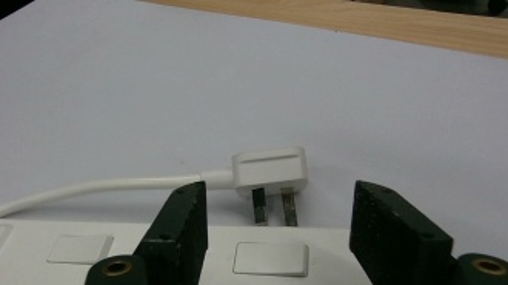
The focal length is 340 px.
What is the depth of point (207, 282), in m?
0.133
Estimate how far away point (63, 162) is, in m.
0.231
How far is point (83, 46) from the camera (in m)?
0.337
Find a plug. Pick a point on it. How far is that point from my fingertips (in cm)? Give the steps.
Where the fingertips would meet: pixel (276, 204), depth ≈ 11.2 cm
Plug: pixel (270, 171), depth ≈ 15.5 cm
Ahead = object depth - fingertip depth = 15.5 - 11.2 = 4.3 cm
Right of the fingertips ≈ 0.0 cm
Down from the fingertips ≈ -1.2 cm
Straight-line distance = sqrt(ahead^2 + right^2 + down^2) = sqrt(4.3^2 + 0.0^2 + (-1.2)^2) = 4.5 cm
